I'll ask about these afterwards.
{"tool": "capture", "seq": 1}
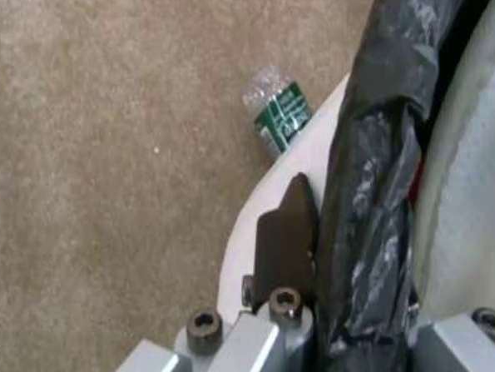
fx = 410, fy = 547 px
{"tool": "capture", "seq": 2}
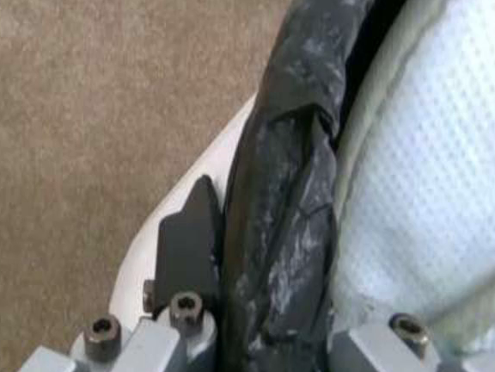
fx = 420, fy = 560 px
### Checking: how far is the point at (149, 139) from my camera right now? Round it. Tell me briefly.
45cm.

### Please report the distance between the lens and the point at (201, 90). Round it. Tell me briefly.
Approximately 50cm.

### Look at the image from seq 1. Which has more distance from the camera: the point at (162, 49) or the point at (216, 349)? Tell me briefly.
I think the point at (162, 49).

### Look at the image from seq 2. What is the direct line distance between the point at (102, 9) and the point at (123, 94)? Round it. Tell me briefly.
Roughly 9cm in a straight line.

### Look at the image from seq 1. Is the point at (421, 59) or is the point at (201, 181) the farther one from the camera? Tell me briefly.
Farther: the point at (201, 181)

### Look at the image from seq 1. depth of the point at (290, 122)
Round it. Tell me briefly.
I'd estimate 43cm.

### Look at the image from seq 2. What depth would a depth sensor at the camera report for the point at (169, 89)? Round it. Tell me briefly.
Roughly 48cm.

